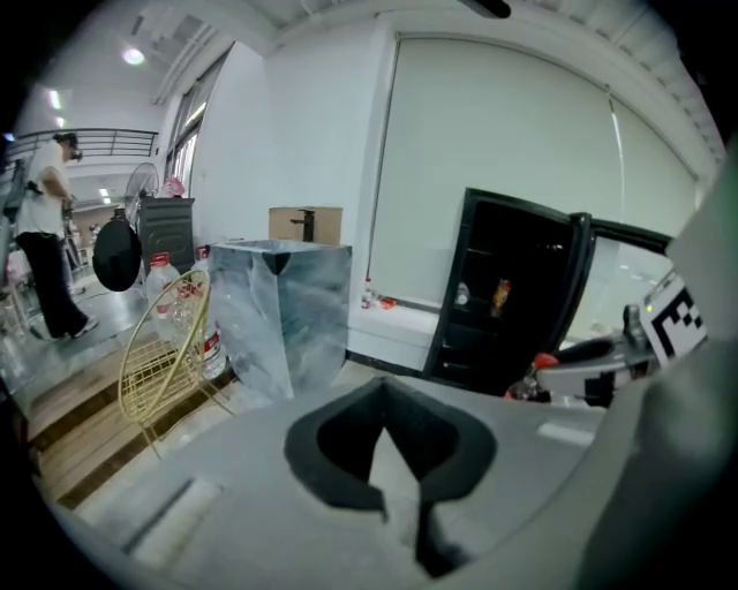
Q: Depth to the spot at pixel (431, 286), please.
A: 109.6 centimetres
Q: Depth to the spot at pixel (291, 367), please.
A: 61.2 centimetres
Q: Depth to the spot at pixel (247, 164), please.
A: 100.3 centimetres
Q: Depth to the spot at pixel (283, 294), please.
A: 51.2 centimetres
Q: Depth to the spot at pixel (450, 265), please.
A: 101.8 centimetres
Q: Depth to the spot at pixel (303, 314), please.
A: 63.8 centimetres
